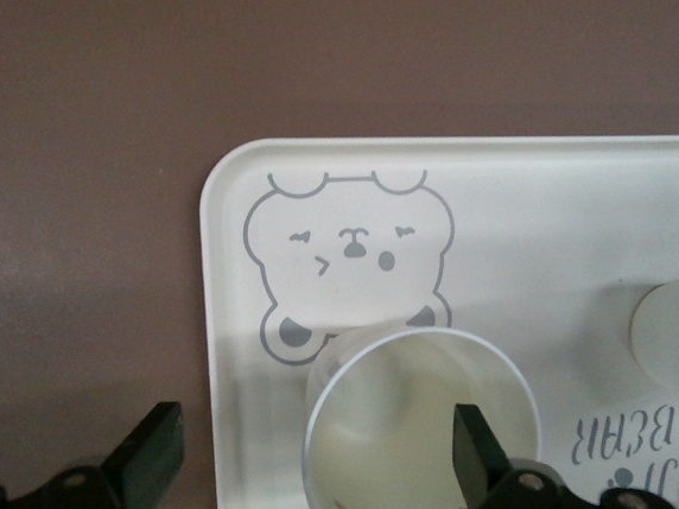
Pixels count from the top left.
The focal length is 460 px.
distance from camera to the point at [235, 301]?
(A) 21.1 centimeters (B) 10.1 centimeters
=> (A) 21.1 centimeters
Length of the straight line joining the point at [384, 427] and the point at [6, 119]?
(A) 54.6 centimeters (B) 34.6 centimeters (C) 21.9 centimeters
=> (C) 21.9 centimeters
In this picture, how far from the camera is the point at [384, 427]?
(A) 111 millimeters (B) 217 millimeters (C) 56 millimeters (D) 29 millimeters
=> (B) 217 millimeters
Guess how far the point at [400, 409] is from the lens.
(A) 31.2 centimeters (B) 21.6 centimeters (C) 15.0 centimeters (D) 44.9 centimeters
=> (B) 21.6 centimeters
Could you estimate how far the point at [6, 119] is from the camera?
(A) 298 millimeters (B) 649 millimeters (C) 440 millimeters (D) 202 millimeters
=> (D) 202 millimeters
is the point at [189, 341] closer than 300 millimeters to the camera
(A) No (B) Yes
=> (B) Yes
